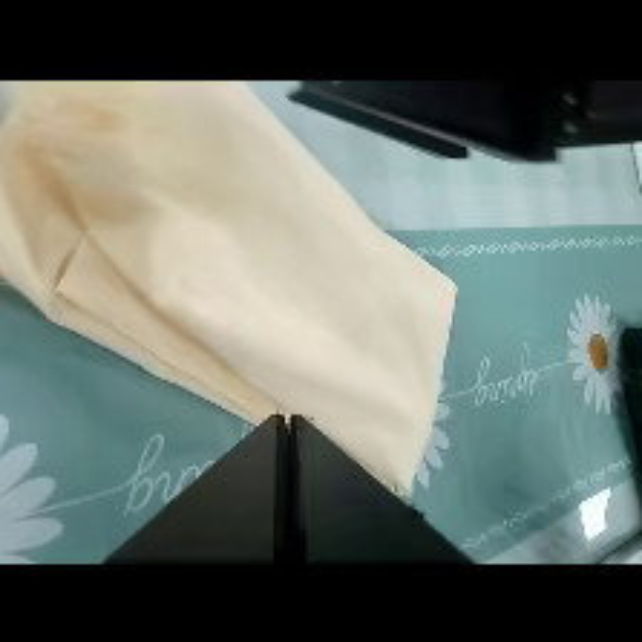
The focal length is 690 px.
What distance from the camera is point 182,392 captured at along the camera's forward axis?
38.1cm

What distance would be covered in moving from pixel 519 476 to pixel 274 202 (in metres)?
0.313

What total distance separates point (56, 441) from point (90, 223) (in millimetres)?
115

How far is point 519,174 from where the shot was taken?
2.179 ft

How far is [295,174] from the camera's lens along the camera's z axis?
1.534 ft

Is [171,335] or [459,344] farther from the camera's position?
[459,344]

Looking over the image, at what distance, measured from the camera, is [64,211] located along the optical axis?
0.353 meters

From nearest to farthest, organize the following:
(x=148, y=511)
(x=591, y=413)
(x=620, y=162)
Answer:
(x=148, y=511)
(x=591, y=413)
(x=620, y=162)

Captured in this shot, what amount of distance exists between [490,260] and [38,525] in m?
0.429

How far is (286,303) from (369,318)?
0.076 meters

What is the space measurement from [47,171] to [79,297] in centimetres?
6.8

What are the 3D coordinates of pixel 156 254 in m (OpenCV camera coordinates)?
(-0.092, -0.037, 0.385)

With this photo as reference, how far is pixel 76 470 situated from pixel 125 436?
3.1cm

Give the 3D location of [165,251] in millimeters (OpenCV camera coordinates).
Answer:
(-88, -39, 389)

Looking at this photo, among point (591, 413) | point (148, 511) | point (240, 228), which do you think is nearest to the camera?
point (148, 511)

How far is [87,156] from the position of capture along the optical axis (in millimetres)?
367

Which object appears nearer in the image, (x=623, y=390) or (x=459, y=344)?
(x=459, y=344)

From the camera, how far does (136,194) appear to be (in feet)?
1.257

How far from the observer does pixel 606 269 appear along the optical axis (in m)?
0.748

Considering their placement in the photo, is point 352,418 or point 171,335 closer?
point 171,335

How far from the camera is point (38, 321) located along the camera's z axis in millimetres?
335

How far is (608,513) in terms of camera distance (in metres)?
0.670

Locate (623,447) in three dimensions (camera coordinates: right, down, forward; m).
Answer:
(0.307, 0.129, 0.711)
